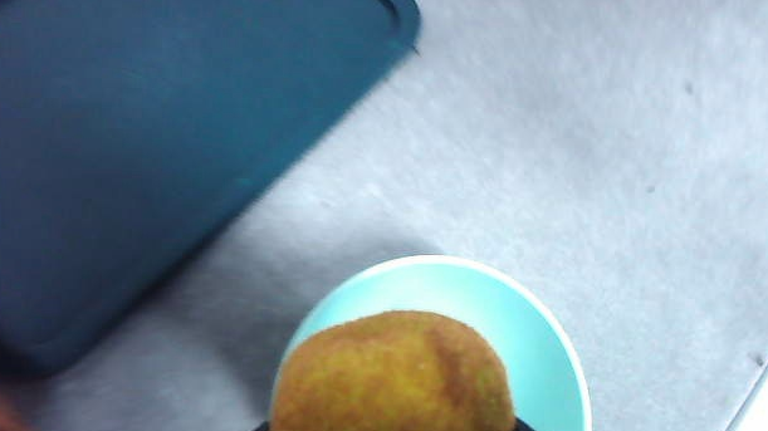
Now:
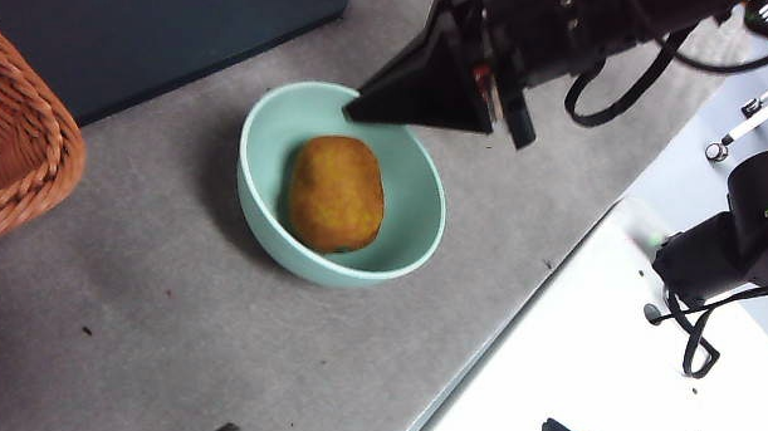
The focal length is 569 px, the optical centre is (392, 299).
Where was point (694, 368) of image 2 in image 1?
out of view
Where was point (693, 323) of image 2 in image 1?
out of view
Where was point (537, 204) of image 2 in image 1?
[733, 261]
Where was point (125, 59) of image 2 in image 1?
[132, 232]
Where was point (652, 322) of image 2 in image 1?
out of view
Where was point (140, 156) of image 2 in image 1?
[171, 366]
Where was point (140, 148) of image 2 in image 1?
[170, 354]
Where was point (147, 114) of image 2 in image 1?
[173, 301]
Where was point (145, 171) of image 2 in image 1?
[180, 386]
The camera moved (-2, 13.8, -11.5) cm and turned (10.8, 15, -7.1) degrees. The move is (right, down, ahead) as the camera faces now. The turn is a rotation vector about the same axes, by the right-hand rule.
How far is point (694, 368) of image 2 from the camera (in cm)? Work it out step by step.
Match in image 1: out of view, so can't triangulate
Depth by eye ~ 48.2 cm
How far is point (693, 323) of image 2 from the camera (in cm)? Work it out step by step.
Match in image 1: out of view, so can't triangulate
Depth by eye ~ 50.0 cm
